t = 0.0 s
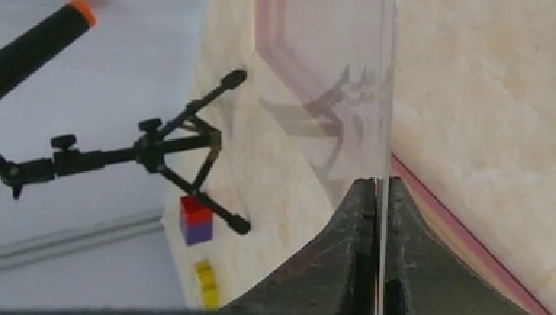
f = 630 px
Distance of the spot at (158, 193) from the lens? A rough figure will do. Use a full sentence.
The camera is separated from the spot at (158, 193) by 1108 mm.
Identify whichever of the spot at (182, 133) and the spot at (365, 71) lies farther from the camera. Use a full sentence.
Checking the spot at (182, 133) against the spot at (365, 71), the farther from the camera turns out to be the spot at (182, 133).
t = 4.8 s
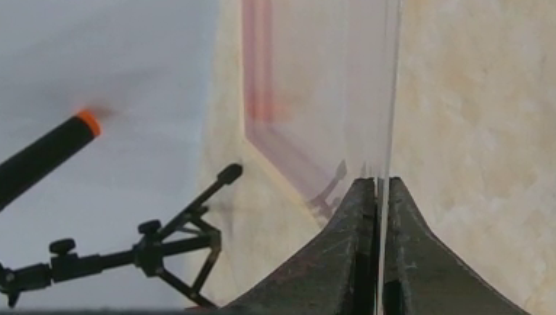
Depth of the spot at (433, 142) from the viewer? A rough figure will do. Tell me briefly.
The spot at (433, 142) is at a depth of 291 mm.
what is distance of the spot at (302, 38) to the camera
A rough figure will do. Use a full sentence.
In camera coordinates, the spot at (302, 38) has a depth of 422 mm.
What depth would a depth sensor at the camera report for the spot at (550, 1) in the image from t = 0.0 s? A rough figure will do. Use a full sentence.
The camera is separated from the spot at (550, 1) in the image from t = 0.0 s by 224 mm.
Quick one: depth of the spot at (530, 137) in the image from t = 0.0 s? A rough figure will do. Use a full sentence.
Along the camera's viewing axis, the spot at (530, 137) in the image from t = 0.0 s is 250 mm out.
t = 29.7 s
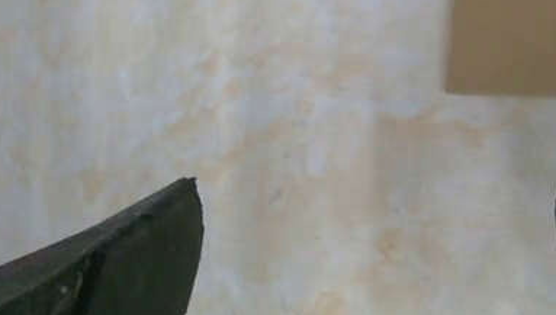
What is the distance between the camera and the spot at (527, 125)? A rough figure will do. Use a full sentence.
From the viewpoint of this photo, the spot at (527, 125) is 212 mm away.
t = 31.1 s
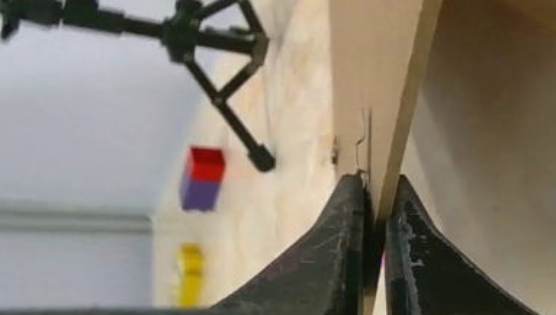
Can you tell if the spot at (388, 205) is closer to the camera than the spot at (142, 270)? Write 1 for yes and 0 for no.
1
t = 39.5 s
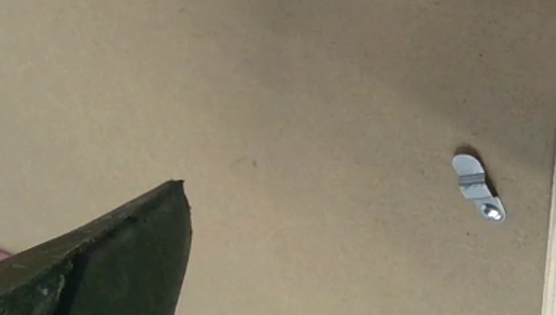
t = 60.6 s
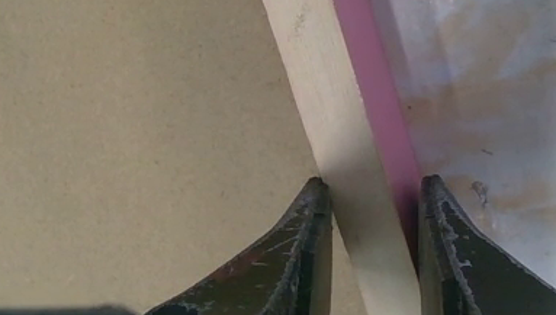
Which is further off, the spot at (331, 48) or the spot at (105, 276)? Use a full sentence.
Of the spot at (331, 48) and the spot at (105, 276), the more remote from the camera is the spot at (105, 276).
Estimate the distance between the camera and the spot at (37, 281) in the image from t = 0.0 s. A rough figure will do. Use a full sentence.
Looking through the camera, the spot at (37, 281) in the image from t = 0.0 s is about 1121 mm away.
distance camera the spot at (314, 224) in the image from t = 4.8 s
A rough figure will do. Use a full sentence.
The spot at (314, 224) in the image from t = 4.8 s is at a depth of 450 mm.
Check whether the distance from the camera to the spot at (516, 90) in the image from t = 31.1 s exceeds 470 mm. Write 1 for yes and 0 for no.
0
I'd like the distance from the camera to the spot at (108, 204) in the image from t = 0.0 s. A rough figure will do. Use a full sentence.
Measured from the camera, the spot at (108, 204) in the image from t = 0.0 s is 1087 mm away.
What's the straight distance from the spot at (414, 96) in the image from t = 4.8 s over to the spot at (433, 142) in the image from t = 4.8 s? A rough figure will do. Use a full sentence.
The distance separating the spot at (414, 96) in the image from t = 4.8 s and the spot at (433, 142) in the image from t = 4.8 s is roughly 26 mm.
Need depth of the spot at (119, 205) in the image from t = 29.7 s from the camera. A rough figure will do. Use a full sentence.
Along the camera's viewing axis, the spot at (119, 205) in the image from t = 29.7 s is 444 mm out.
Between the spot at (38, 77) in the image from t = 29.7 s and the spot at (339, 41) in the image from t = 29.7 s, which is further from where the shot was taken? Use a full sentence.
Of the two, the spot at (339, 41) in the image from t = 29.7 s and the spot at (38, 77) in the image from t = 29.7 s, the farther is the spot at (38, 77) in the image from t = 29.7 s.
